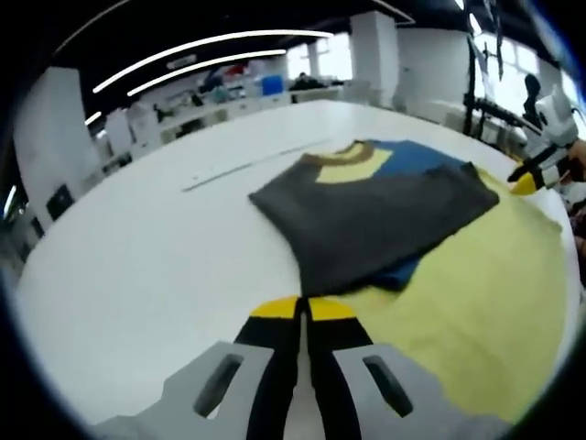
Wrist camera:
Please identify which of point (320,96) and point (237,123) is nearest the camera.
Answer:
point (237,123)
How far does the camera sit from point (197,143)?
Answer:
approximately 527 mm
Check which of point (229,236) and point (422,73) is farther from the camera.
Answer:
point (422,73)
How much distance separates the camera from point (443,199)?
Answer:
approximately 179 mm
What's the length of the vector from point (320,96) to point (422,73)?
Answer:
approximately 2731 mm
